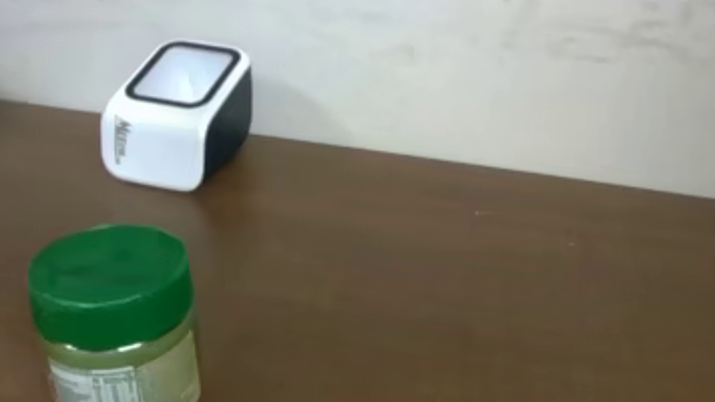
Q1. In terms of distance to the camera, which is greater: the spot at pixel <229, 388> or the spot at pixel <246, 274>?
A1. spot at pixel <246, 274>

Q2. i need the depth for the spot at pixel <288, 230>
[centimeters] Just the number.
A2. 49.5

Q3. Give the depth of the spot at pixel <567, 286> relative to the camera. [centimeters] Just the number.
A3. 44.4

